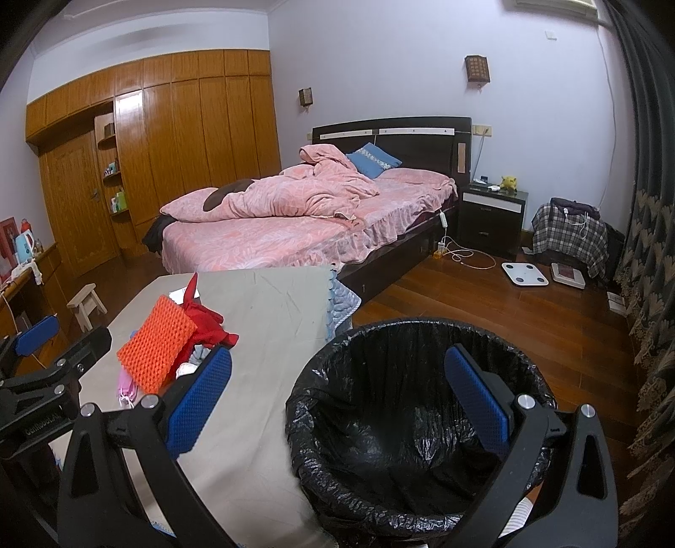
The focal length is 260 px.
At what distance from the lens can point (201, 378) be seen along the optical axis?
0.082 meters

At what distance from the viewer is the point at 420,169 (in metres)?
2.100

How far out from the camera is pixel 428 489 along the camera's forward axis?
27.0cm

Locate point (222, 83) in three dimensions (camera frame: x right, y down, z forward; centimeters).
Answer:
(-155.3, -258.4, 248.1)

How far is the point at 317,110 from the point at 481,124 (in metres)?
1.989

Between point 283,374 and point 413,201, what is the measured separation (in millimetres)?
1384

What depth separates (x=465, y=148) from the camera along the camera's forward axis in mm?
1761

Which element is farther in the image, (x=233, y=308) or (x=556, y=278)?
(x=556, y=278)

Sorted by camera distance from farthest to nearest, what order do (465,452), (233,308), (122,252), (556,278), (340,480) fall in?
(122,252)
(556,278)
(233,308)
(465,452)
(340,480)

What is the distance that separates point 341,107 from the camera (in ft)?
8.141

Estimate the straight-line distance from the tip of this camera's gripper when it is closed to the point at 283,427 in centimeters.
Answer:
22.1

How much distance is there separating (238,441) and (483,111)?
7.847 feet

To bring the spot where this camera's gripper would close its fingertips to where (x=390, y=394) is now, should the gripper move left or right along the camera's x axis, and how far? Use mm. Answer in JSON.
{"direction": "right", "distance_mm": 87}

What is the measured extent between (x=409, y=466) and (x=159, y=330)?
0.450 m

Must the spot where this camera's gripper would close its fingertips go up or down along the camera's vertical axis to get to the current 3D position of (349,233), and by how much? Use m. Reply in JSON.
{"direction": "up", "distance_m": 0.229}

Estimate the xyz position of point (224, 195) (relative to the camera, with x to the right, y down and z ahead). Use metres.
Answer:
(-0.701, -0.498, 1.425)

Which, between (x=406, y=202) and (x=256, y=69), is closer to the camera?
(x=406, y=202)

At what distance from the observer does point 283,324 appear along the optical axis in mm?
462

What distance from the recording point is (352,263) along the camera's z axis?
1.192m

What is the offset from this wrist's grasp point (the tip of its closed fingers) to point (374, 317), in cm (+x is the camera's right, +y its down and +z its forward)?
(17.4, 16.2, 111.4)

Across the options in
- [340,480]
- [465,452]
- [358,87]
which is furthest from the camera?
[358,87]

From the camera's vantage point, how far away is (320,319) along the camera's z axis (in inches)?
18.95

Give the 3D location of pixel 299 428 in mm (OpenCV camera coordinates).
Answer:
(-43, 167, 247)

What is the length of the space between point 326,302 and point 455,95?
85.70 inches

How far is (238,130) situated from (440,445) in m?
3.812

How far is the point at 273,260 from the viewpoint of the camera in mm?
896

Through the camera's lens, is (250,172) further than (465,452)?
Yes
